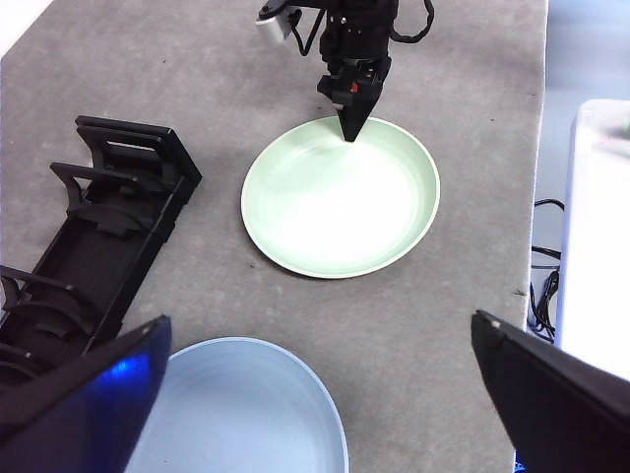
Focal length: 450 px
How far in front of the end effector tip, along its axis, is the pale green plate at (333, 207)? Round it.

It's 33 centimeters.

What lateral offset do the fingertips have to make up to be aligned with the pale green plate? Round it.

Should be 1 centimeter right.

